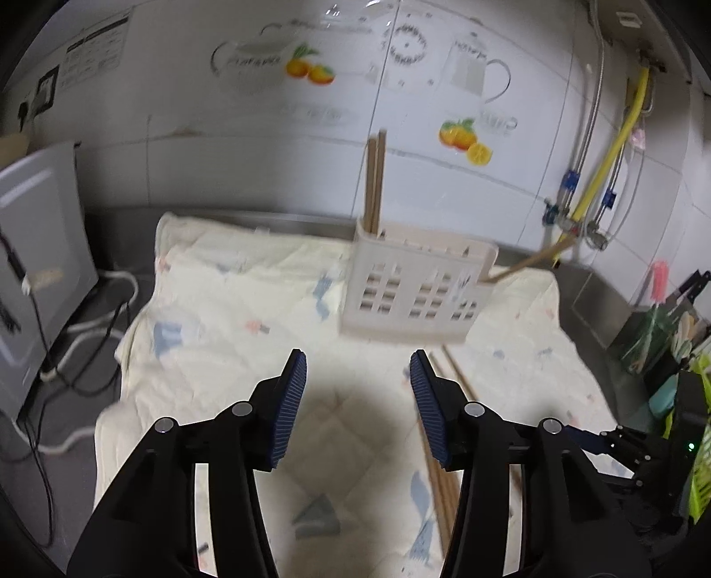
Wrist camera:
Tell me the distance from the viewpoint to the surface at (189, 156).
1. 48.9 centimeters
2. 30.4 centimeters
2
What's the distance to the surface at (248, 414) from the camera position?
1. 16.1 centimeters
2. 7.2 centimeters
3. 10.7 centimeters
2
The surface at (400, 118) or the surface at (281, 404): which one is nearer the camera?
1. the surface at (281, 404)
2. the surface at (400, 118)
1
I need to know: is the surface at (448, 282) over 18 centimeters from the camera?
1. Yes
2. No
1
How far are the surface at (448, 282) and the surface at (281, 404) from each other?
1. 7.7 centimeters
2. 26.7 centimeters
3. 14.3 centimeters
2
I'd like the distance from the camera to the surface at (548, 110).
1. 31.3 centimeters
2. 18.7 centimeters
1
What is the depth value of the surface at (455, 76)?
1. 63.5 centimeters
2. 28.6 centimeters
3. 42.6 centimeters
2
